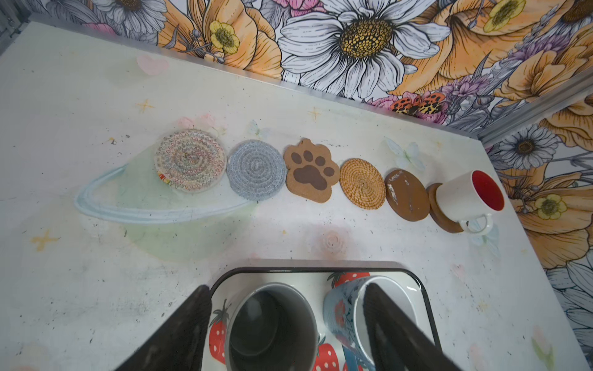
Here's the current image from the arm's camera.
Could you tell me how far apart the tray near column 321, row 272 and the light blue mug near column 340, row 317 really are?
Roughly 84 mm.
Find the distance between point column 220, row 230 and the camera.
Roughly 311 mm.
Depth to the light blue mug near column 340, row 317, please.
Roughly 232 mm.
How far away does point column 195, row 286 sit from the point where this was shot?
Roughly 272 mm.
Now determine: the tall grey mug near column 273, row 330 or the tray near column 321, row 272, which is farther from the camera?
The tray.
